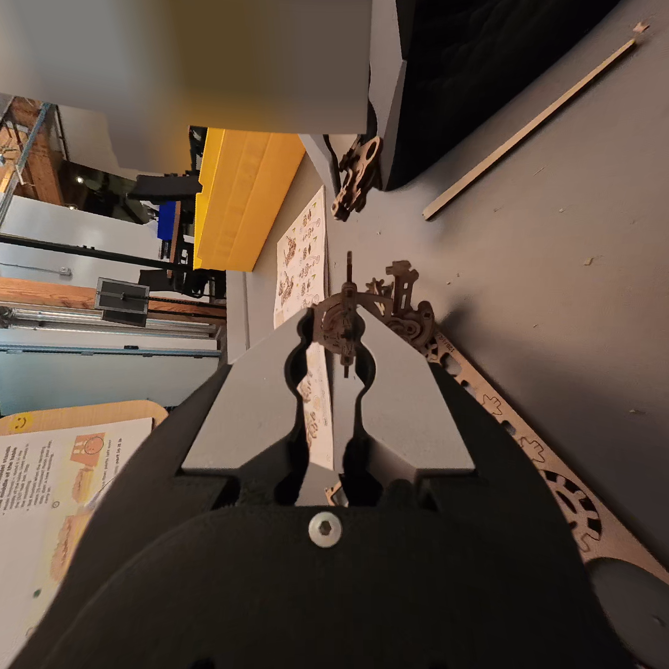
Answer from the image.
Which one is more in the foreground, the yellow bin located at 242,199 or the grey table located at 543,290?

The grey table

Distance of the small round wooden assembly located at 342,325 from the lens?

160 mm

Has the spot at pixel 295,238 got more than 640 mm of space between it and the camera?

No

